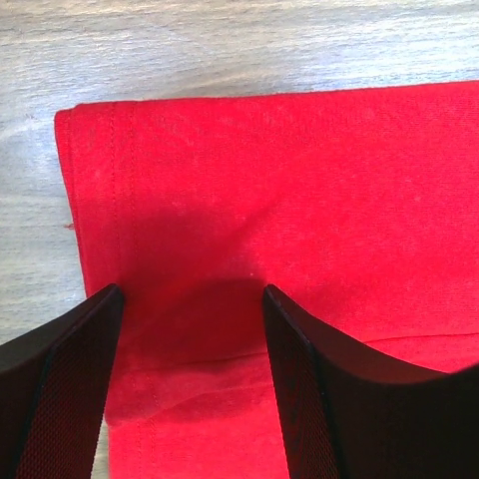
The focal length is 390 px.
> Euclidean distance, fingertips → the red cloth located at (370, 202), in inches?
around 3.0 inches
